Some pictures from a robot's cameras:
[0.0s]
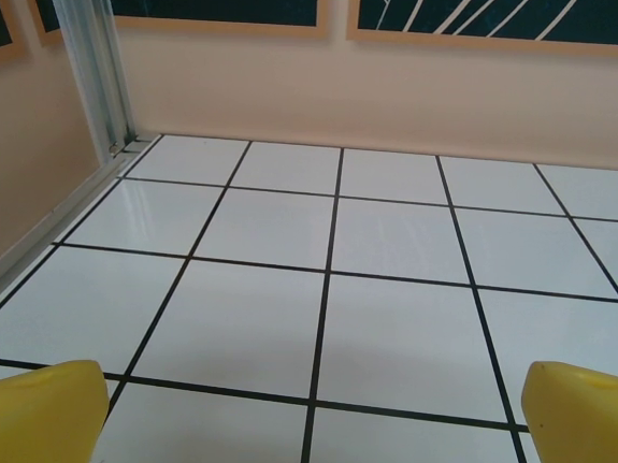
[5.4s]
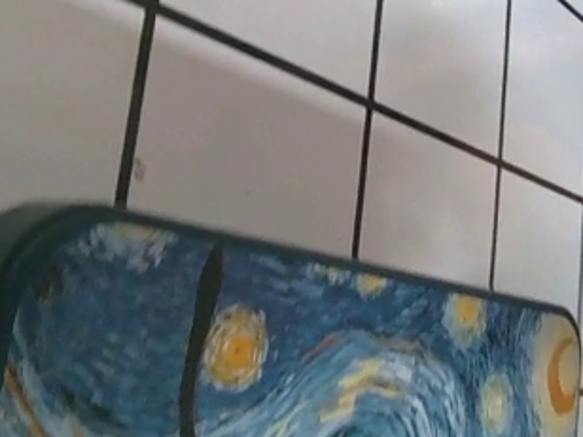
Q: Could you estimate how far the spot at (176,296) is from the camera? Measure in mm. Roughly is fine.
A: 106 mm from the camera.
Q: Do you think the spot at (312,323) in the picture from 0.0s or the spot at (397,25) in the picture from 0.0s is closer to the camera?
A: The spot at (312,323) in the picture from 0.0s, I think.
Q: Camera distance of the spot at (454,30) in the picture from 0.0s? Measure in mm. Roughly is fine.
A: Close to 413 mm.
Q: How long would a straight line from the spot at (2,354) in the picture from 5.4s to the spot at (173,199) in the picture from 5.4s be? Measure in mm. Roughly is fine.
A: The distance is about 116 mm.
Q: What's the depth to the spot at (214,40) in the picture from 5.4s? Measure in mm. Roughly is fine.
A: Around 211 mm.
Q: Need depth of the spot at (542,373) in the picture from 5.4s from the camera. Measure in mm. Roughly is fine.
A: About 194 mm from the camera.
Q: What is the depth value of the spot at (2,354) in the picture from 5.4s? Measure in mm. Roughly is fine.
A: It's about 87 mm away.
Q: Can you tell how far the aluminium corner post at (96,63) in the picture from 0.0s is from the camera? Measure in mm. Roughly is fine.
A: I'd estimate 447 mm.
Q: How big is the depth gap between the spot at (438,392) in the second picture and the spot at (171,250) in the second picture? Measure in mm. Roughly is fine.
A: Looks like 53 mm.
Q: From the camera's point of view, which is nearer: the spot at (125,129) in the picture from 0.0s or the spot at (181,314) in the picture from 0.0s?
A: Should be the spot at (181,314) in the picture from 0.0s.
